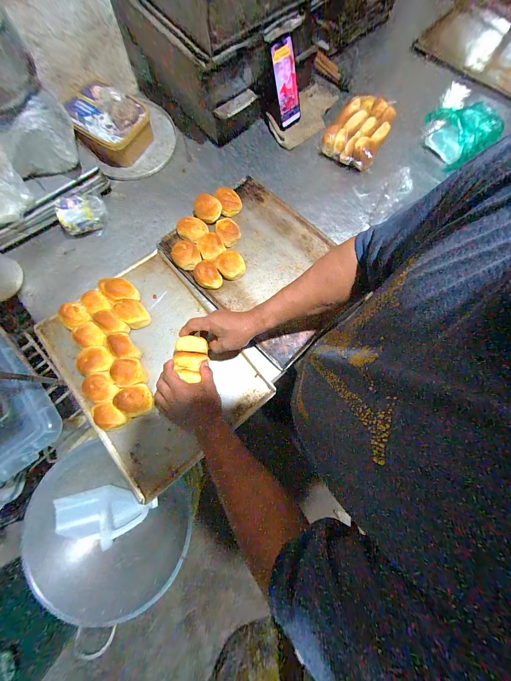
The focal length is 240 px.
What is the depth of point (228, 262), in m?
0.555
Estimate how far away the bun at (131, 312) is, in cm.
52.5
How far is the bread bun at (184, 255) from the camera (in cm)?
57.3
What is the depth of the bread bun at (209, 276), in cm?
55.8
